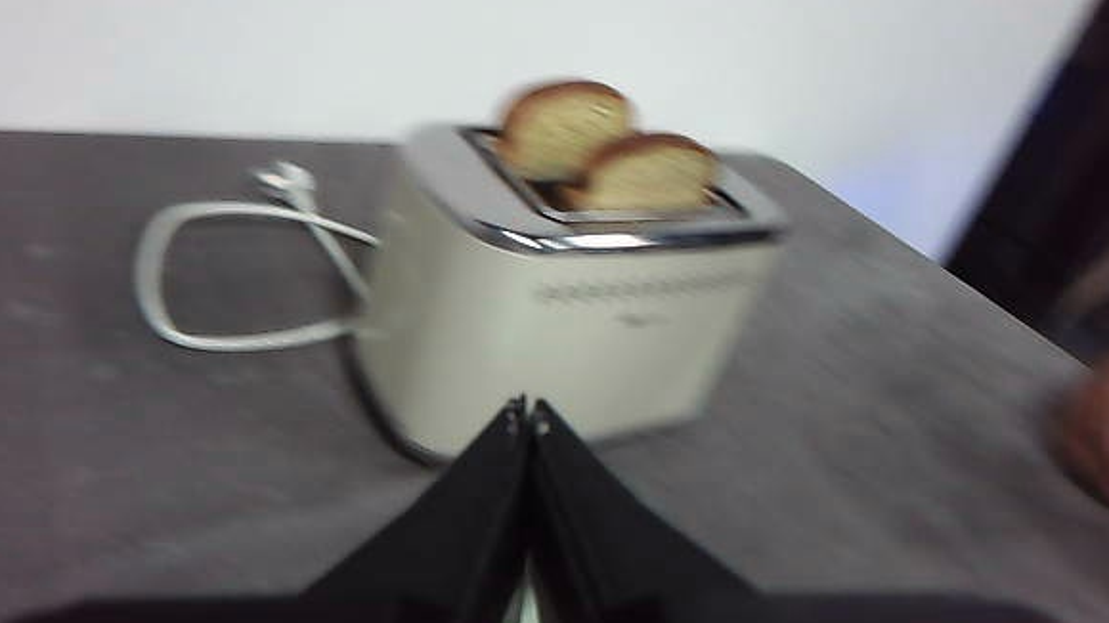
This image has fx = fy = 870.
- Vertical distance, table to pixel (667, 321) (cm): 12.1
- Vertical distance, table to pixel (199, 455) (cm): 0.0
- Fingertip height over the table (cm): 30.2
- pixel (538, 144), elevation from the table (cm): 19.0
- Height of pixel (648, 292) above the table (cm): 14.6
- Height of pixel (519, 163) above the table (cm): 18.1
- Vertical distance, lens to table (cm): 38.8
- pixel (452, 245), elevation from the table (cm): 16.0
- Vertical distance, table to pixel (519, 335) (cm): 11.9
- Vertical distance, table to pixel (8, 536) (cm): 0.0
